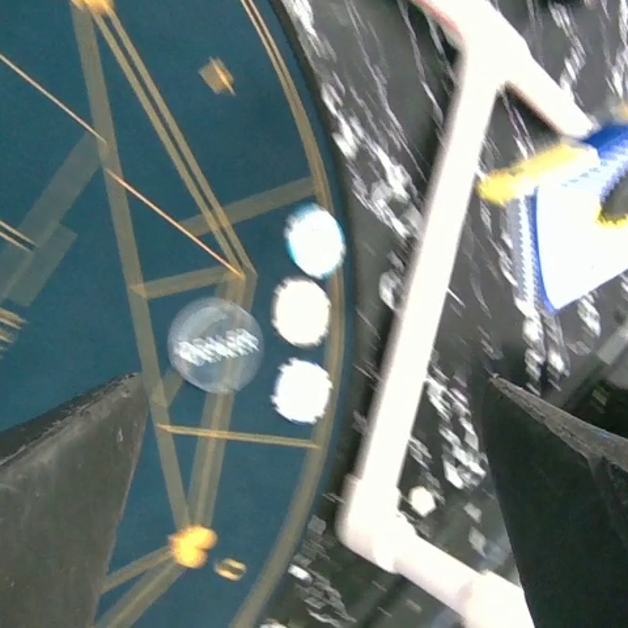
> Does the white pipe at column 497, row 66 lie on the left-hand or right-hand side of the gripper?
Right
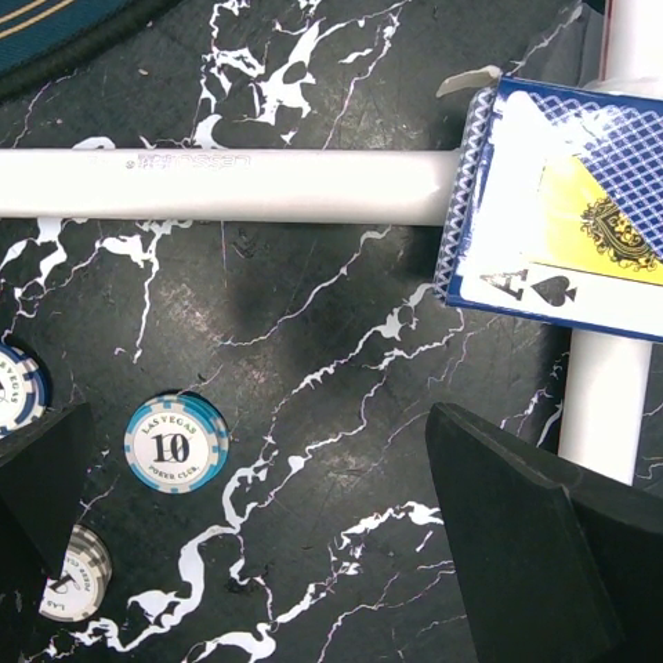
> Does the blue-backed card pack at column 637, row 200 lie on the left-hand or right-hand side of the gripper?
Right
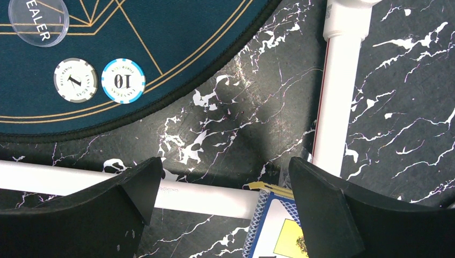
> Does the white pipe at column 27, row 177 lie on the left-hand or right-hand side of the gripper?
Left
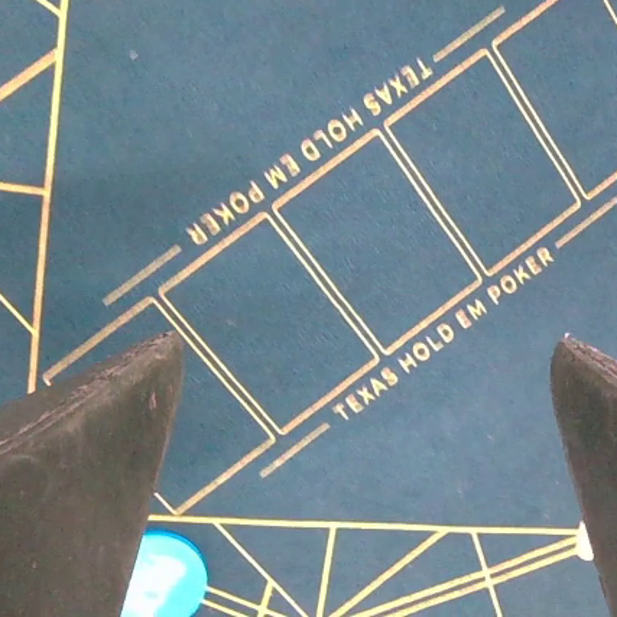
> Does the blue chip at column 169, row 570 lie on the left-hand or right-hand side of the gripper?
Left
